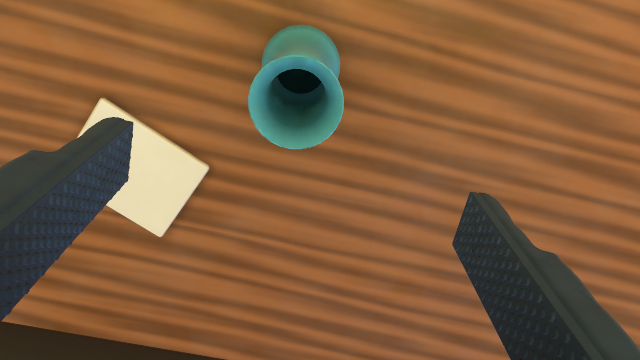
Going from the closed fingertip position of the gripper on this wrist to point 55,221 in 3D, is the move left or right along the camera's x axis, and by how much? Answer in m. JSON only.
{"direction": "left", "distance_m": 0.062}

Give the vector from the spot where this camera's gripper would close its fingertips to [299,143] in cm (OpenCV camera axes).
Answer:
(-0.4, -2.3, 9.4)

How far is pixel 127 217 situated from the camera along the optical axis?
17.91 inches

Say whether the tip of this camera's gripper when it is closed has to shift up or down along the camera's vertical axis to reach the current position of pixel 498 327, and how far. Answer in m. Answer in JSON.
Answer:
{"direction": "down", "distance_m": 0.042}

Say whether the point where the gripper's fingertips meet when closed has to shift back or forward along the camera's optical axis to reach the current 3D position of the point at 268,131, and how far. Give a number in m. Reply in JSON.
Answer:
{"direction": "forward", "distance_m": 0.092}

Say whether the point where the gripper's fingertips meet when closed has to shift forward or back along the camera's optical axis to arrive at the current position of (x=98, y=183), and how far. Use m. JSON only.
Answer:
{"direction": "back", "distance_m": 0.038}

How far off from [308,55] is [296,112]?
0.04 meters

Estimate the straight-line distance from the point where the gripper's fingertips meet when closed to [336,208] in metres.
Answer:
0.25

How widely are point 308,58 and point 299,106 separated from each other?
0.08 metres

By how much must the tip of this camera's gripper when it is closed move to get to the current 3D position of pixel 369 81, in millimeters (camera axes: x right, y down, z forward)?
(46, -79, 214)

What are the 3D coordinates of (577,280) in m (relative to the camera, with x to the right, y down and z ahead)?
(0.073, 0.028, 0.153)

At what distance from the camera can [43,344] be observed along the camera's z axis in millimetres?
72

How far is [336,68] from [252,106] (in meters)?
0.13

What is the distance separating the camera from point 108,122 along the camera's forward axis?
18.9cm

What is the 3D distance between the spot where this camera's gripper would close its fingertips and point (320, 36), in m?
0.22

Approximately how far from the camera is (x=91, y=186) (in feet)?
0.54

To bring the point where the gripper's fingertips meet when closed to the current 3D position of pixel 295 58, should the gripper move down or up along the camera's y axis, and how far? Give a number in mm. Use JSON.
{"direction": "up", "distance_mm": 66}

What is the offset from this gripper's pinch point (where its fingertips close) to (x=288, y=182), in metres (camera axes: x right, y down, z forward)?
(-0.019, 0.000, 0.243)

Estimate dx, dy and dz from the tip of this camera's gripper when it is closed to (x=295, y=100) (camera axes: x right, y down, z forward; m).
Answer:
(-0.010, -0.058, 0.172)

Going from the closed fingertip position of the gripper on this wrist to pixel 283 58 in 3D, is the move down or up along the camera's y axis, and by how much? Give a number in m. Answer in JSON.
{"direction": "up", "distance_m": 0.066}
